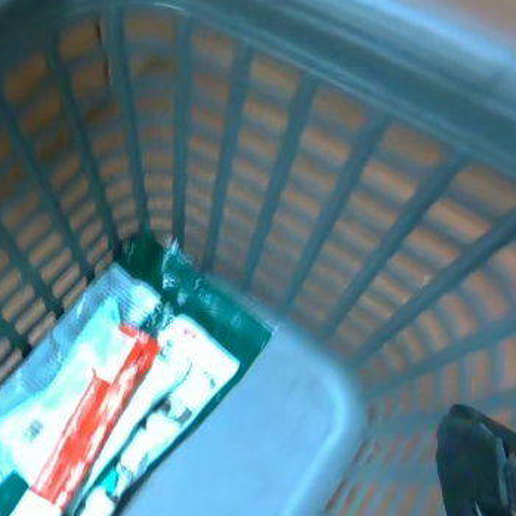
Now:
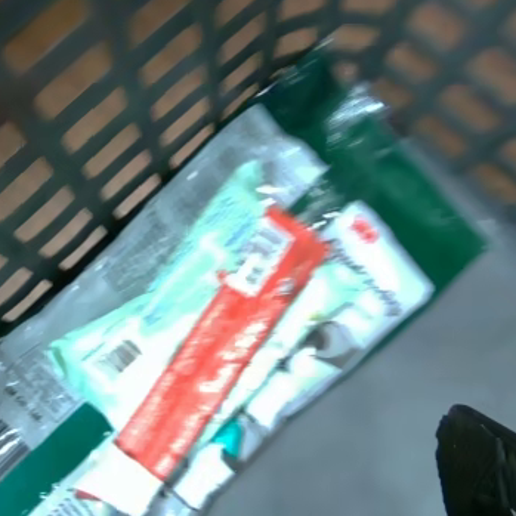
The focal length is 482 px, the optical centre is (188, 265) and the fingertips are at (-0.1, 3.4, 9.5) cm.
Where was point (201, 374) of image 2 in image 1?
[83, 435]
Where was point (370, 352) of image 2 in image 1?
[201, 412]
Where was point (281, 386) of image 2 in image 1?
[142, 441]
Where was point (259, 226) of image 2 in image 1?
[115, 337]
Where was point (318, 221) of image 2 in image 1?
[157, 330]
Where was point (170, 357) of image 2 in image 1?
[63, 427]
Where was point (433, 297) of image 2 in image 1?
[241, 372]
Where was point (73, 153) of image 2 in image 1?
out of view
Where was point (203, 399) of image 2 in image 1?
[86, 452]
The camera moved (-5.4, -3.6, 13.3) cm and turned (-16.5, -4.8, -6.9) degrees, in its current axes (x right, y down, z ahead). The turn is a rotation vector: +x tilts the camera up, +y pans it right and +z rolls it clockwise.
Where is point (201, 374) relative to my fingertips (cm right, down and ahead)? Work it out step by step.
In image 1: (83, 435)
Lens distortion: small
Without the rotation = (83, 435) rotated by (16.5, 4.8, 6.9) degrees = (119, 278)
Parallax in y = 278 − 374 = -96 px
Pixels from centre = 278 − 265 = 13 px
Depth = (focal length × move down − pixels from centre × move ahead) / parallax = (482 × (-3.6) − 13 × 13.3) / (-96) = (-1735.2 − 172.9) / (-96) = -1908.1 / (-96) = 19.9 cm
Right of the camera = (x − centre x) × depth / focal length = (201 − 188) × 19.9 / 482 = 0.5 cm
Down from the camera = (y − centre y) × depth / focal length = (374 − 265) × 19.9 / 482 = 4.5 cm
From the fingertips = (right, down, depth) − fingertips = (0.5, 4.5, 19.9) − (-0.1, 3.4, 9.5) = (0.6, 1.1, 10.4) cm
Between the fingers? no
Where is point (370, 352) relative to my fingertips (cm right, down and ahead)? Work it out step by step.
In image 1: (201, 412)
Lens distortion: small
Without the rotation = (201, 412) rotated by (16.5, 4.8, 6.9) degrees = (231, 272)
Parallax in x = 231 − 370 = -139 px
Pixels from centre = 231 − 188 = 43 px
Depth = (focal length × move right − pixels from centre × move ahead) / parallax = (482 × (-5.4) − 43 × 13.3) / (-139) = (-2602.8 − 571.9) / (-139) = -3174.7 / (-139) = 22.8 cm
Right of the camera = (x − centre x) × depth / focal length = (370 − 188) × 22.8 / 482 = 8.6 cm
Down from the camera = (y − centre y) × depth / focal length = (352 − 265) × 22.8 / 482 = 4.1 cm
From the fingertips = (right, down, depth) − fingertips = (8.6, 4.1, 22.8) − (-0.1, 3.4, 9.5) = (8.7, 0.7, 13.3) cm
Between the fingers? no
